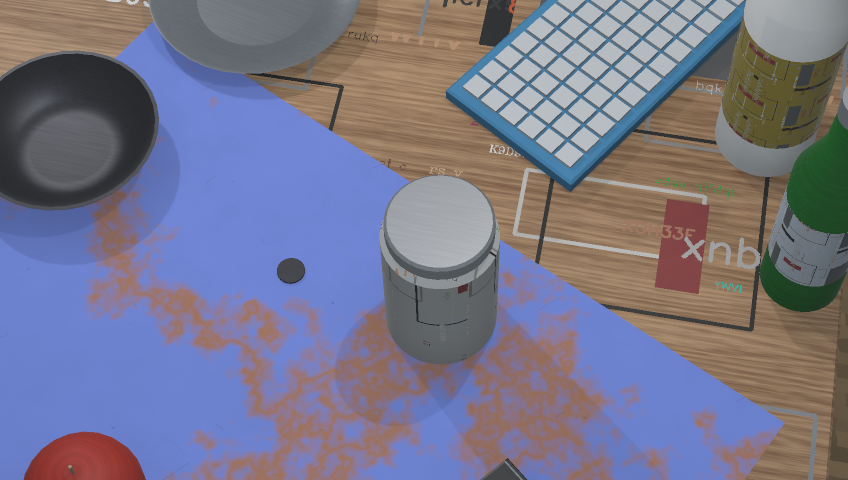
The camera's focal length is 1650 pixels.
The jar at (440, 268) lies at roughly 1.08 m from the camera.
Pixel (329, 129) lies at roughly 1.30 m from the camera.
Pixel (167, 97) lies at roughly 1.32 m from the camera.
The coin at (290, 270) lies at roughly 1.24 m from the camera.
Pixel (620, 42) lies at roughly 1.32 m from the camera.
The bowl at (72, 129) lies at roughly 1.30 m from the camera.
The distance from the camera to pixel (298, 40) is 1.33 m.
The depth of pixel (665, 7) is 1.34 m.
